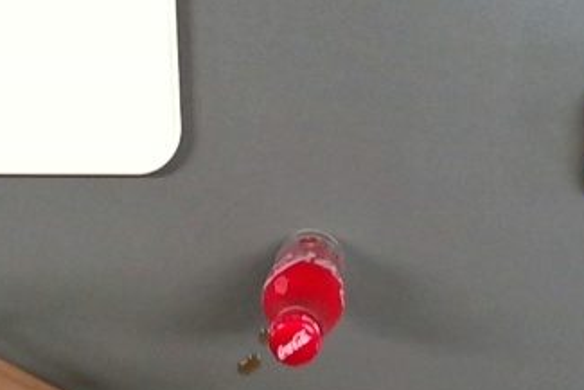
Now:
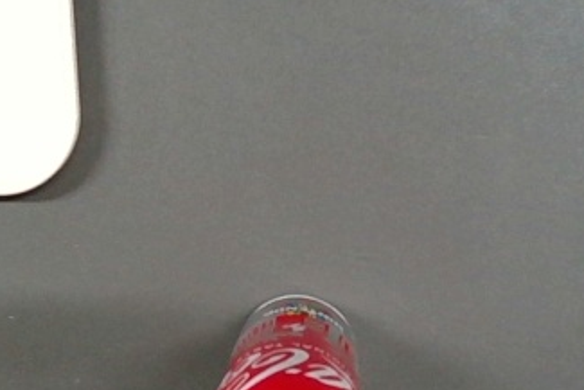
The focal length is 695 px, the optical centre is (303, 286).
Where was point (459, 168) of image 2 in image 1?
[393, 160]
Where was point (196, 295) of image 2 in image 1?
[245, 231]
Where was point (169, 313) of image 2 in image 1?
[229, 241]
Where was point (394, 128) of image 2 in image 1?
[357, 138]
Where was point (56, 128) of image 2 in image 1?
[168, 136]
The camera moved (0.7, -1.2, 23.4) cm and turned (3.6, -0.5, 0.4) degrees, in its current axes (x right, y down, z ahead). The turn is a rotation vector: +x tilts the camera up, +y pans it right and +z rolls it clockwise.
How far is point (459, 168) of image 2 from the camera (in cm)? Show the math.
In image 1: (393, 160)
Lens distortion: small
Corrected for the turn = (393, 160) rotated by (-3.6, 0.5, -0.4) degrees = (398, 204)
Shift in x = 398 − 459 = -61 px
Pixels from centre = 398 − 303 = 95 px
Depth = (focal length × move right − pixels from centre × move ahead) ÷ shift = (695 × 0.7 − 95 × 23.4) ÷ (-61) = (486.5 − 2223) ÷ (-61) = -1736.5 ÷ (-61) = 28.5 cm
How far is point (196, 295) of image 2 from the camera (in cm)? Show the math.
In image 1: (245, 231)
Lens distortion: small
Corrected for the turn = (245, 231) rotated by (-3.6, 0.5, -0.4) degrees = (251, 275)
Shift in x = 251 − 196 = 55 px
Pixels from centre = 251 − 303 = -52 px
Depth = (focal length × move right − pixels from centre × move ahead) ÷ shift = (695 × 0.7 − (-52) × 23.4) ÷ 55 = (486.5 − (-1216.8)) ÷ 55 = 1703.3 ÷ 55 = 31.0 cm
